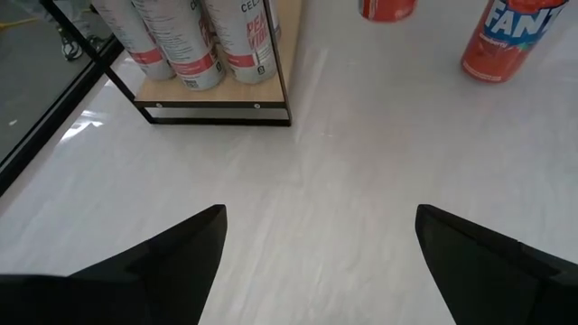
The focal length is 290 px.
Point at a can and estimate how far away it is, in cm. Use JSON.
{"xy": [175, 19], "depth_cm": 27.2}
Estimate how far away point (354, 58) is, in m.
0.415
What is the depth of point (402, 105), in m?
0.366
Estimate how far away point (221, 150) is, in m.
0.368
